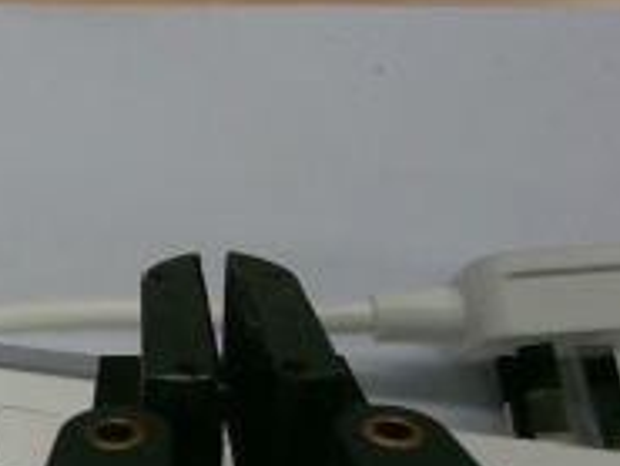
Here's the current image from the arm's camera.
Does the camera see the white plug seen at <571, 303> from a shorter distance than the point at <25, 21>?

yes

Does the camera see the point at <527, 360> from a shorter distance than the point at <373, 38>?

yes

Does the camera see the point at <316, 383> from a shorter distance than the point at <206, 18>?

yes

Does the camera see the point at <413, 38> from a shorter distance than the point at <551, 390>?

no

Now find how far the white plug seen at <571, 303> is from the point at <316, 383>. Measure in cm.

8.2

